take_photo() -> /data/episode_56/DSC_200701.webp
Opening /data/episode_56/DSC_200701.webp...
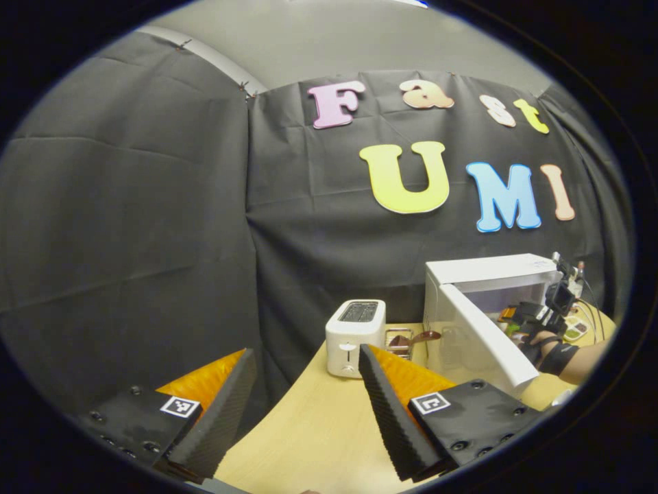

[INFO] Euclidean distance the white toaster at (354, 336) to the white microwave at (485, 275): 36.5 centimeters
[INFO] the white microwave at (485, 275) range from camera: 44.3 centimeters
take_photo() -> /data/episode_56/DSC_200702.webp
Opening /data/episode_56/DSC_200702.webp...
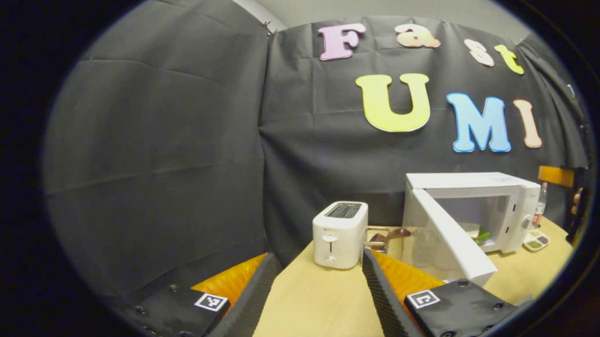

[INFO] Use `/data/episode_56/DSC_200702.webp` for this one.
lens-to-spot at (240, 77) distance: 78.5 centimeters
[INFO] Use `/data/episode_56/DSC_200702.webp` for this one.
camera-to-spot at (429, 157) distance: 66.1 centimeters
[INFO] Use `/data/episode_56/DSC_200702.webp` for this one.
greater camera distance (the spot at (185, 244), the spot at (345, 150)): the spot at (345, 150)
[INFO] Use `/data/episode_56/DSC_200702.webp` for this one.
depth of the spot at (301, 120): 86.3 centimeters
